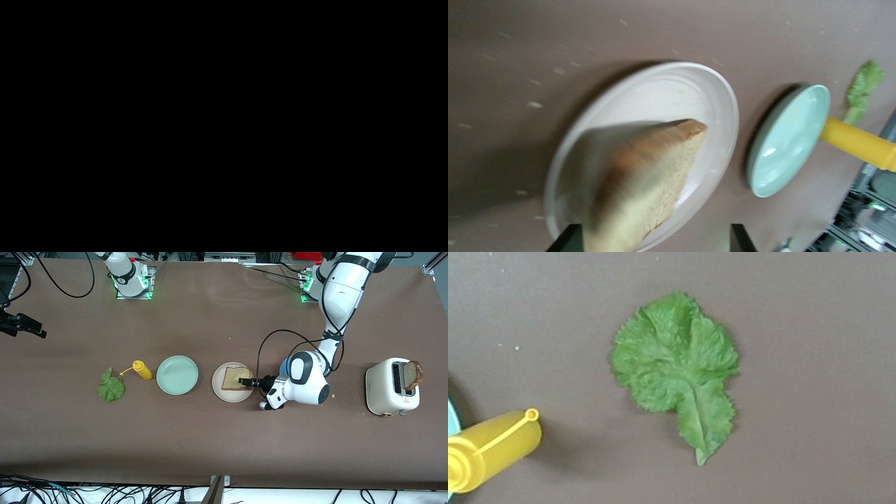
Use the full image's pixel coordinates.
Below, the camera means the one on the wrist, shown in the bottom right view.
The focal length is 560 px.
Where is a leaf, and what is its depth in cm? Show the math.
Position in the image: (677, 369)
Endpoints: (631, 316), (734, 419)
Apparent size = sqrt((734 - 631)**2 + (419 - 316)**2) = 146 px
Real size ~ 14.4 cm
Distance from the camera = focal length * real size / apparent size = 560 * 14.4 / 146 = 55.2 cm
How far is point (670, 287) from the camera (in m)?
0.550
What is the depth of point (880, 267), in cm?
53.7
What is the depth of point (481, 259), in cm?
55.2
